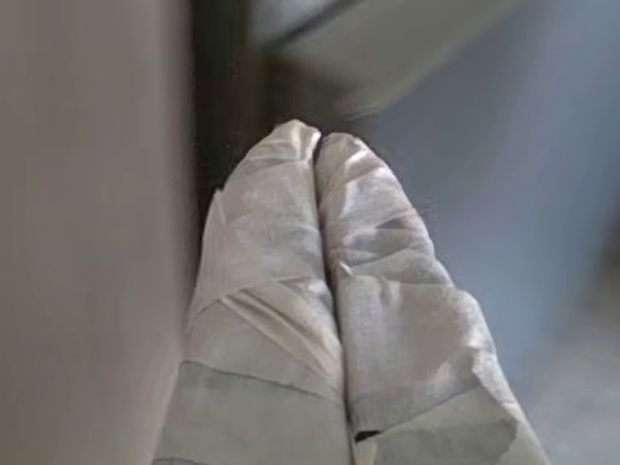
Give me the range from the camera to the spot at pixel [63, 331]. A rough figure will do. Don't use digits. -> Eighteen inches.
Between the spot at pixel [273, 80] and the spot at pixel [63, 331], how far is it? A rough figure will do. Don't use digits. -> Six inches.
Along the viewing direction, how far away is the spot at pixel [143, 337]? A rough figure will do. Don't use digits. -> Twenty-one inches.
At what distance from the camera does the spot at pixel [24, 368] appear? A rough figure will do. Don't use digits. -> Eighteen inches.
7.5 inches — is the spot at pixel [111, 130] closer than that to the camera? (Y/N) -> N.
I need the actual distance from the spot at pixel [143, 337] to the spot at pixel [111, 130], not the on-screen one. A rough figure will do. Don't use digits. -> Six inches.
